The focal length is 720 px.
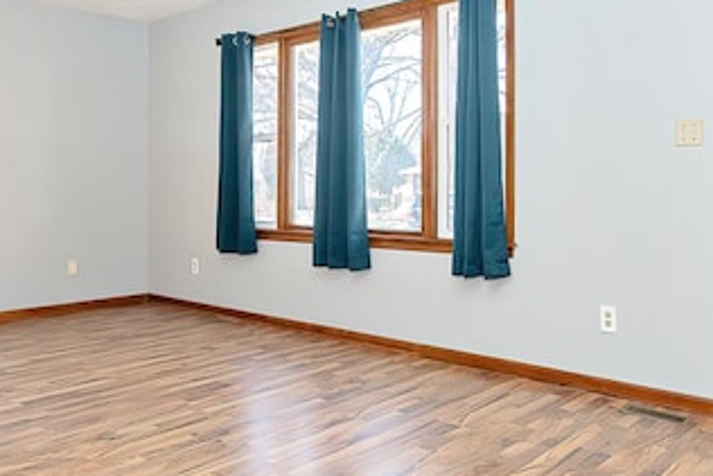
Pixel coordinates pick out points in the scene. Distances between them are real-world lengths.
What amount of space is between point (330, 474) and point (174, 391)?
4.38 ft

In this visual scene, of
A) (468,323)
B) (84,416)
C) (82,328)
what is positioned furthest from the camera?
(82,328)

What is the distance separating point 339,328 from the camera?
16.2 ft

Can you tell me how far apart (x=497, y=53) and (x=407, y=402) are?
1905 millimetres

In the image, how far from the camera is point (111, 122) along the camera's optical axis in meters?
6.19

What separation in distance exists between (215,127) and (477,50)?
2.65 meters

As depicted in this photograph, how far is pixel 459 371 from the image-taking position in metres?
4.11

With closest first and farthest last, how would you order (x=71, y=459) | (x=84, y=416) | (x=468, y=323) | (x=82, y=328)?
1. (x=71, y=459)
2. (x=84, y=416)
3. (x=468, y=323)
4. (x=82, y=328)

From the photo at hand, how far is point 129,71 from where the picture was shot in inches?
247

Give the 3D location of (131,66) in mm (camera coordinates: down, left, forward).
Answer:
(-1531, 1991, 6280)

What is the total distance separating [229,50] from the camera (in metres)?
5.43

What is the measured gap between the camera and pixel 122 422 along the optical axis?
10.7 feet

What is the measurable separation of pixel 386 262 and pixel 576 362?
1352mm

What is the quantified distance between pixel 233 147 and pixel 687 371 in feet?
11.3

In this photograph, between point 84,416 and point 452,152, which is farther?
point 452,152

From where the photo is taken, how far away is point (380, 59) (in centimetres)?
464

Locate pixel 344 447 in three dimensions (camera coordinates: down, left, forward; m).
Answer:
(0.82, 0.05, 2.96)

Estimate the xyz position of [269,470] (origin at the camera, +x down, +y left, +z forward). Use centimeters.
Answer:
(84, 32, 274)

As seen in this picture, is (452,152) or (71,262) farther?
(71,262)

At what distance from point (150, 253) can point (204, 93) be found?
159cm

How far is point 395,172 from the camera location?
4589mm

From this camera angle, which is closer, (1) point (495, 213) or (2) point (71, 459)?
(2) point (71, 459)

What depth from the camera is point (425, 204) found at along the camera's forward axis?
4374 millimetres
